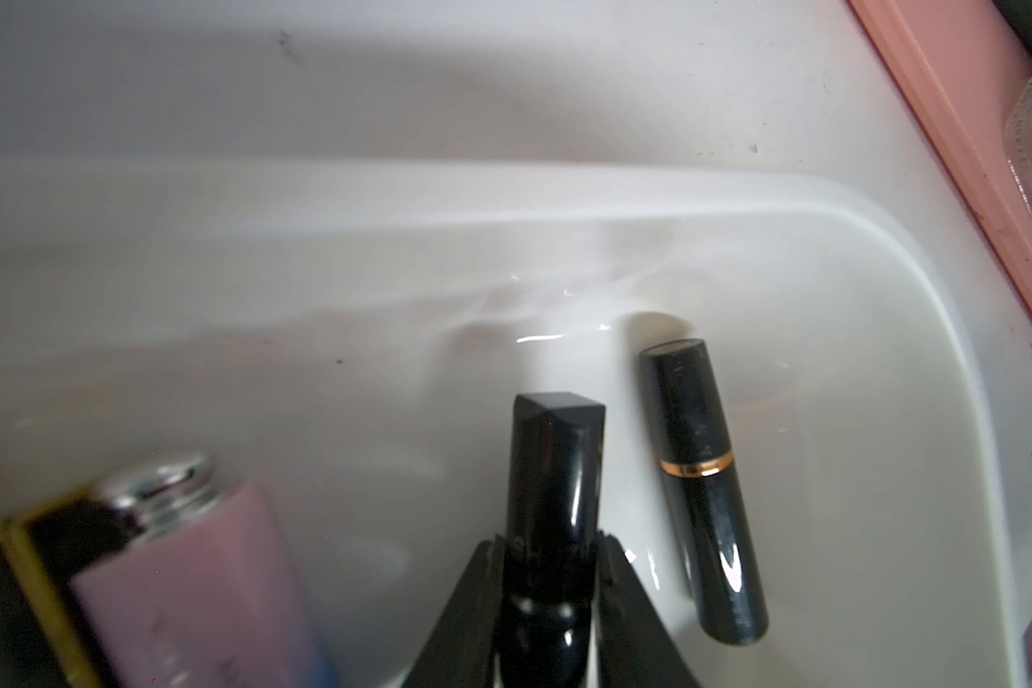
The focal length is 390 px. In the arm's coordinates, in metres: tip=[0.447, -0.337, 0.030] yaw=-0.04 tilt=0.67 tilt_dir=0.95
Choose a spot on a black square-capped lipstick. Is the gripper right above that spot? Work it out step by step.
Black square-capped lipstick: pixel (556, 462)
Going straight down, the gripper lands at: (550, 553)
Error right in the picture ≈ -0.009 m
Error up in the picture ≈ 0.026 m
Picture right, in the arm's axes = (cos(yaw), sin(yaw)) = (cos(-0.04), sin(-0.04)) = (0.999, -0.040)
Picture up, in the arm's axes = (-sin(yaw), cos(yaw)) = (0.040, 0.999)
Move = error right × picture right + error up × picture up = -0.009 × (0.999, -0.040) + 0.026 × (0.040, 0.999) = (-0.008, 0.026) m
Goal = tip + move = (0.447, -0.337) + (-0.008, 0.026) = (0.439, -0.311) m
Distance to move = √((-0.008)² + 0.026²) = 0.027 m
Lined up (within 0.02 m)? 0.027 ≥ 0.02, so no
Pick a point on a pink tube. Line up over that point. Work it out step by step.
Pink tube: pixel (199, 595)
Going straight down, the gripper lands at: (550, 553)
Error right in the picture ≈ -0.064 m
Error up in the picture ≈ 0.008 m (as if seen from straight overhead; perspective puts the point's pixel below the landing spot)
Picture right, in the arm's axes = (cos(yaw), sin(yaw)) = (cos(-0.04), sin(-0.04)) = (0.999, -0.040)
Picture up, in the arm's axes = (-sin(yaw), cos(yaw)) = (0.040, 0.999)
Move = error right × picture right + error up × picture up = -0.064 × (0.999, -0.040) + 0.008 × (0.040, 0.999) = (-0.064, 0.011) m
Goal = tip + move = (0.447, -0.337) + (-0.064, 0.011) = (0.383, -0.326) m
Distance to move = √((-0.064)² + 0.011²) = 0.065 m
Lined up before moving (within 0.02 m)? 0.065 ≥ 0.02, so no
